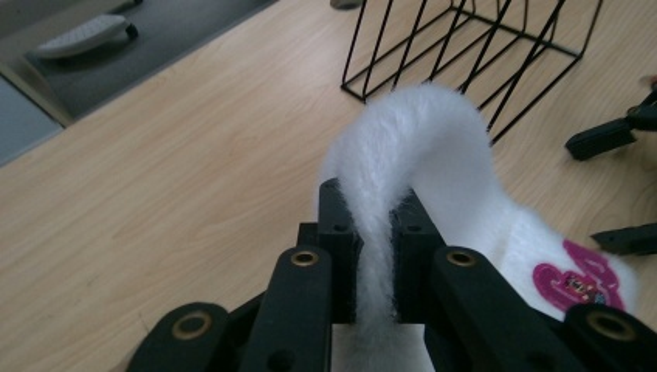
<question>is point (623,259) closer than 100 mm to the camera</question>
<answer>no</answer>
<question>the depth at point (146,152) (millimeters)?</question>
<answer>Somewhere near 347 mm.</answer>
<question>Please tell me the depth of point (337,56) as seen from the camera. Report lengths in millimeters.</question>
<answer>Somewhere near 392 mm.</answer>
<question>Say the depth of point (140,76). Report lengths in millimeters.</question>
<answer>Roughly 1422 mm.</answer>
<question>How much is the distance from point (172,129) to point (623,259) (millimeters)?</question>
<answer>It's about 408 mm.</answer>
